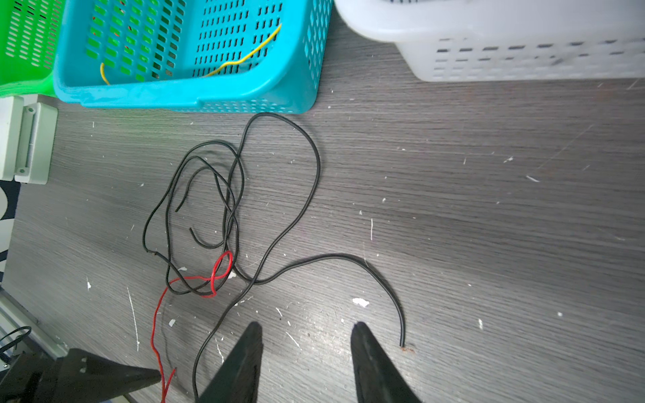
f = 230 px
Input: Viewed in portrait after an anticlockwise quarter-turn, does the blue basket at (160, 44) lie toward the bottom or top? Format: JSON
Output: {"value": "bottom"}
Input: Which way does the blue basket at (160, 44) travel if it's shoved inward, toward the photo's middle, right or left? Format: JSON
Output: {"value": "right"}
